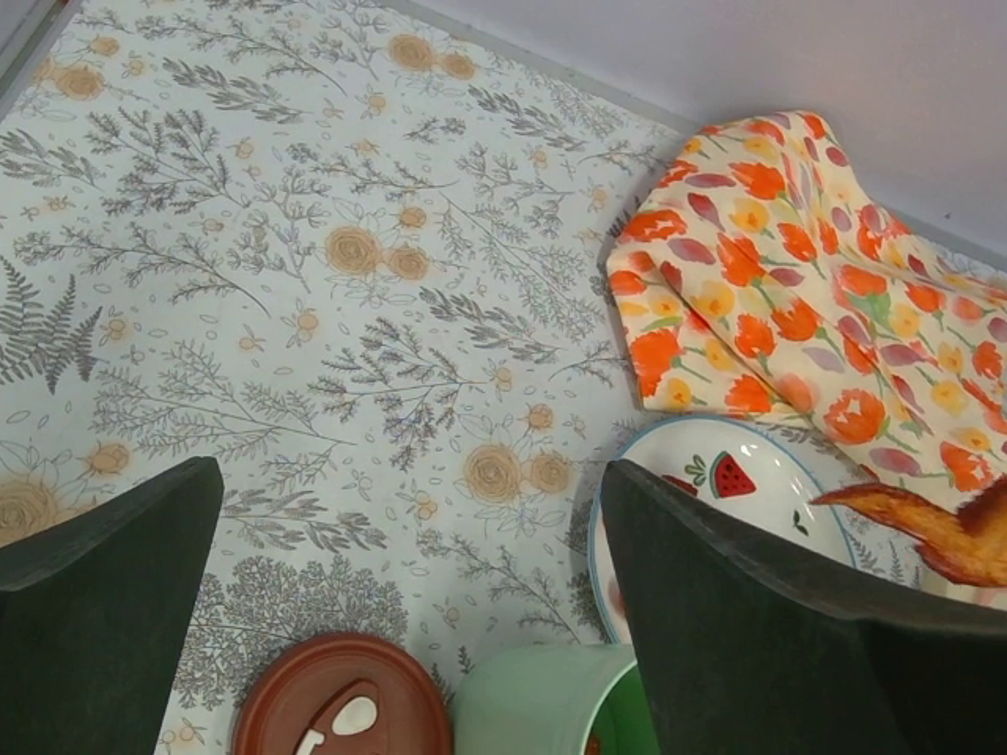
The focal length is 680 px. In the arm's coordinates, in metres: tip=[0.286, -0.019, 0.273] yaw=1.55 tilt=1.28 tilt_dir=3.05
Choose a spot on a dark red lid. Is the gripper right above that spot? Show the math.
Dark red lid: at (309, 700)
Going straight down, the gripper lands at: (298, 591)
Error right in the image ≈ 0.008 m
Error up in the image ≈ -0.057 m
Image right, in the arm's axes = (cos(yaw), sin(yaw)) = (cos(1.55), sin(1.55)) = (0.021, 1.000)
Image up, in the arm's axes = (-sin(yaw), cos(yaw)) = (-1.000, 0.021)
Move = error right × image right + error up × image up = 0.008 × (0.021, 1.000) + (-0.057) × (-1.000, 0.021) = (0.057, 0.007) m
New position = tip + move = (0.286, -0.019) + (0.057, 0.007) = (0.343, -0.012) m
Distance to move = √(0.057² + 0.007²) = 0.057 m
Lined up (within 0.02 m)? 0.057 ≥ 0.02, so no
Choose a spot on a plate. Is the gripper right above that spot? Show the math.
Plate: at (754, 467)
Going straight down, the gripper lands at: (298, 591)
Error right in the image ≈ 0.320 m
Error up in the image ≈ 0.095 m
Image right, in the arm's axes = (cos(yaw), sin(yaw)) = (cos(1.55), sin(1.55)) = (0.021, 1.000)
Image up, in the arm's axes = (-sin(yaw), cos(yaw)) = (-1.000, 0.021)
Move = error right × image right + error up × image up = 0.320 × (0.021, 1.000) + 0.095 × (-1.000, 0.021) = (-0.088, 0.322) m
New position = tip + move = (0.286, -0.019) + (-0.088, 0.322) = (0.198, 0.303) m
Distance to move = √((-0.088)² + 0.322²) = 0.334 m
Lined up (within 0.02 m)? 0.334 ≥ 0.02, so no
